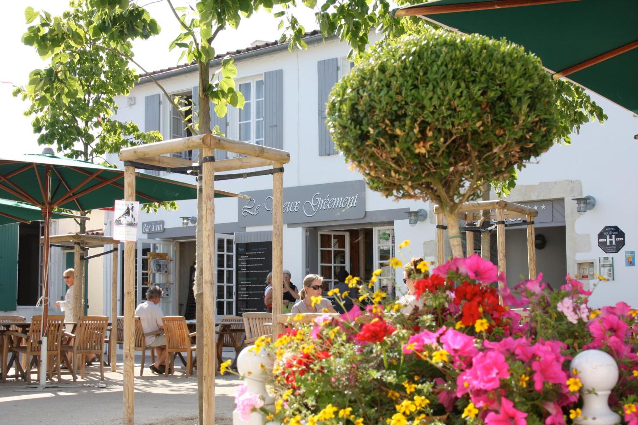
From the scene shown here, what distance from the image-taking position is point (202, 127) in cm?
577

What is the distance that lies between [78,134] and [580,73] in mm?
9031

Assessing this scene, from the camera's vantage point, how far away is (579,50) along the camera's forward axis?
15.5 feet

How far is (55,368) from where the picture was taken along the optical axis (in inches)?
407

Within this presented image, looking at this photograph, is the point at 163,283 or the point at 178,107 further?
the point at 163,283

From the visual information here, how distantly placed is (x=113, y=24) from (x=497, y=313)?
147 inches

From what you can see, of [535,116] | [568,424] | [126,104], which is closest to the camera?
[568,424]

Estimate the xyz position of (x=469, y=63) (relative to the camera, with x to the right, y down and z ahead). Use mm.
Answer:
(614, -608, 3045)

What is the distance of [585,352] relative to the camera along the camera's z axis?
2.59 meters

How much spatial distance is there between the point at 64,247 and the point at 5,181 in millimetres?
3648

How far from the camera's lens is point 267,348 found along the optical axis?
3170 millimetres

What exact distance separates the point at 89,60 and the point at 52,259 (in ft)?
33.6

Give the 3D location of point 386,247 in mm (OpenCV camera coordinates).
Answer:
(1196, 617, 13203)

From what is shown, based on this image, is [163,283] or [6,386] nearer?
[6,386]

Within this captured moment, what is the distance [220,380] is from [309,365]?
23.2 feet

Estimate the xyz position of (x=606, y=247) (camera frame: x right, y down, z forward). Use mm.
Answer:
(4083, 494, 10570)

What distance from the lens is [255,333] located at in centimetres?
871

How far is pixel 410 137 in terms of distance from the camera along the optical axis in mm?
3057

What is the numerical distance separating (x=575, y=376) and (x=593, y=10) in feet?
7.48

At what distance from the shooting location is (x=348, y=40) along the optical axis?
6.03 meters

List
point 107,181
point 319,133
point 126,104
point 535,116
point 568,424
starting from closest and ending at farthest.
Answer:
point 568,424 → point 535,116 → point 107,181 → point 319,133 → point 126,104

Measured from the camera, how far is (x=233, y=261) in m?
14.6

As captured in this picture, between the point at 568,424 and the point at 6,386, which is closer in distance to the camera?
the point at 568,424
